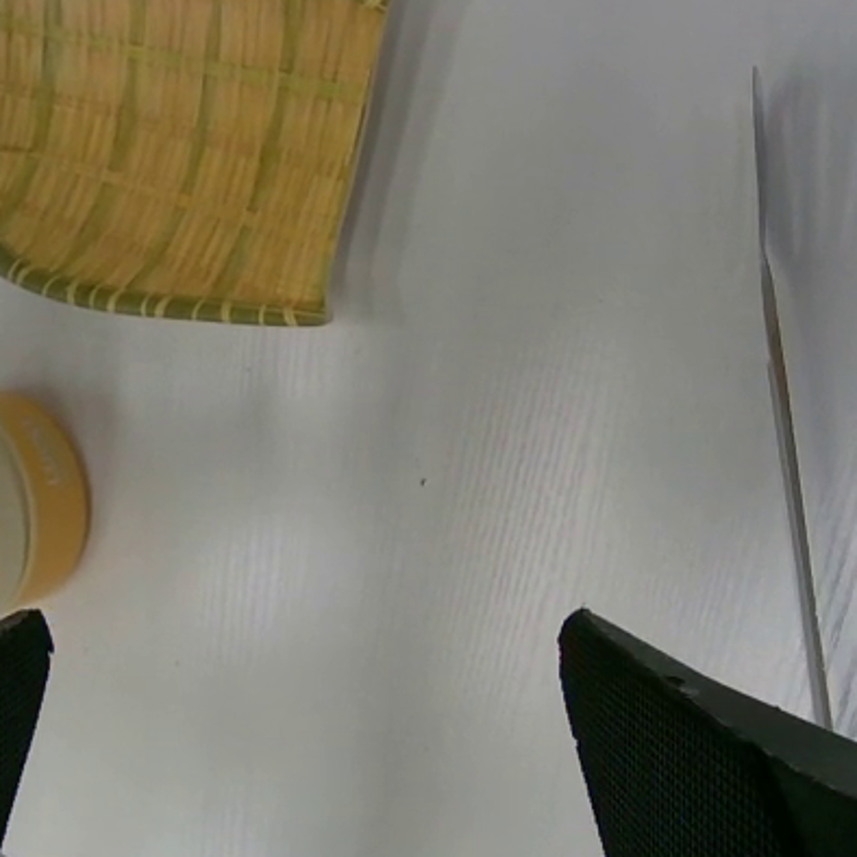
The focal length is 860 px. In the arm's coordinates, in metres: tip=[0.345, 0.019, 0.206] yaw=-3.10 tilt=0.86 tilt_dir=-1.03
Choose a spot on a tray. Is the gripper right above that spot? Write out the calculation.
Tray: at (168, 144)
Going straight down, the gripper lands at: (553, 500)
Error right in the image: about -0.171 m
Error up in the image: about 0.144 m
Image right, in the arm's axes = (cos(yaw), sin(yaw)) = (cos(-3.10), sin(-3.10)) = (-0.999, -0.042)
Image up, in the arm's axes = (-sin(yaw), cos(yaw)) = (0.042, -0.999)
Move = error right * image right + error up * image up = -0.171 * (-0.999, -0.042) + 0.144 * (0.042, -0.999) = (0.177, -0.137) m
Goal = tip + move = (0.345, 0.019) + (0.177, -0.137) = (0.522, -0.118) m
Distance to move = sqrt(0.177^2 + (-0.137)^2) = 0.224 m
Lined up (within 0.02 m)? 0.224 >= 0.02, so no
